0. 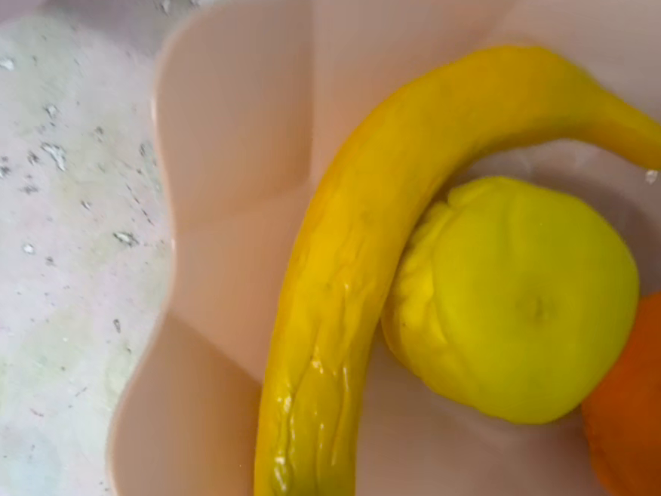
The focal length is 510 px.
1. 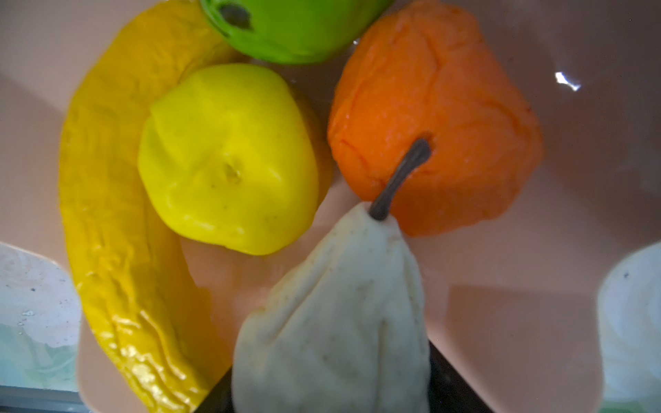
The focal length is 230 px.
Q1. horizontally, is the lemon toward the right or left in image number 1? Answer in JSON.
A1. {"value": "left"}

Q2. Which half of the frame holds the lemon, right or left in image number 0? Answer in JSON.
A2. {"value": "right"}

